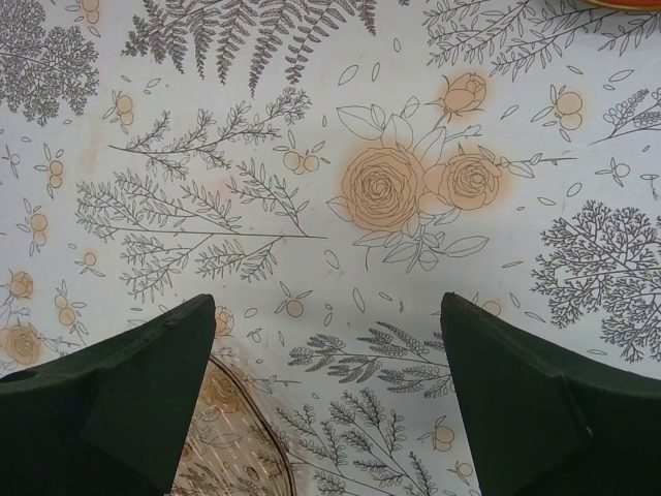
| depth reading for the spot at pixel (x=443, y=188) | 7.5 inches. |
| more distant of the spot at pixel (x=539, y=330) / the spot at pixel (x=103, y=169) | The spot at pixel (x=103, y=169). |
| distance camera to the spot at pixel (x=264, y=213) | 8.4 inches. |
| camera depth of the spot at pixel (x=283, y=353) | 8.6 inches. |
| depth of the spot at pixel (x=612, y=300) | 7.1 inches. |
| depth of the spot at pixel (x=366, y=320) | 8.1 inches. |
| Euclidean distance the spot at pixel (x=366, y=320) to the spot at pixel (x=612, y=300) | 4.4 inches. |
